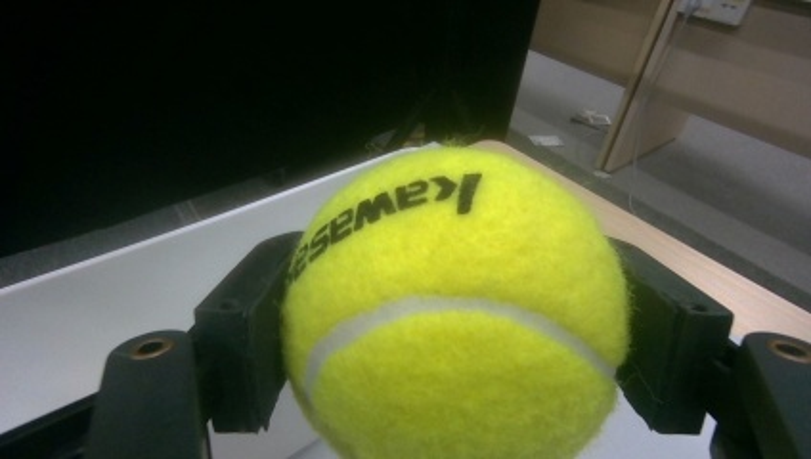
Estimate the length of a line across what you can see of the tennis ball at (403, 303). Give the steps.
Physical size ≈ 5.8 cm
Edges: (284, 303), (626, 303)
Size in pixels = 626 - 284 = 342 px
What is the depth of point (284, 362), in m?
0.076
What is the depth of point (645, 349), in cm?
7.5
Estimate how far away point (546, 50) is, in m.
1.681
